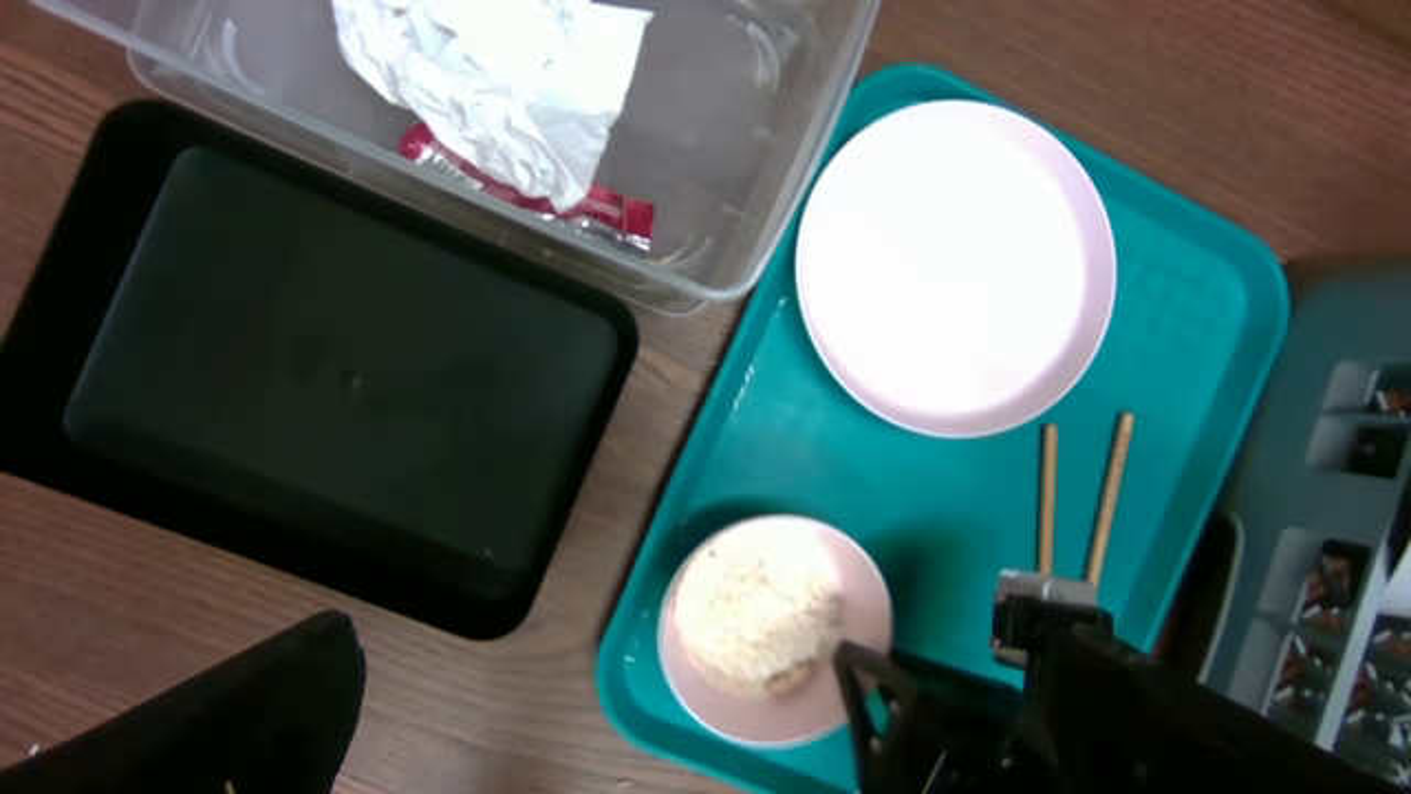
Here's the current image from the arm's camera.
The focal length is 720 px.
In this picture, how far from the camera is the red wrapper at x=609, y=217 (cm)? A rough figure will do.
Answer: 35 cm
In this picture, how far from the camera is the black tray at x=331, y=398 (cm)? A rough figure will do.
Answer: 38 cm
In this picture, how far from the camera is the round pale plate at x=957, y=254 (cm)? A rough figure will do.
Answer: 41 cm
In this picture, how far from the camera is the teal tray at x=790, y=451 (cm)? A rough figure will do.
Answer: 41 cm
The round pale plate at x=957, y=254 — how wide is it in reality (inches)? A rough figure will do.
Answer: 7 in
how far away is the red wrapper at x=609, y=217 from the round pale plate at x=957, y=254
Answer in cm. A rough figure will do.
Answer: 20 cm
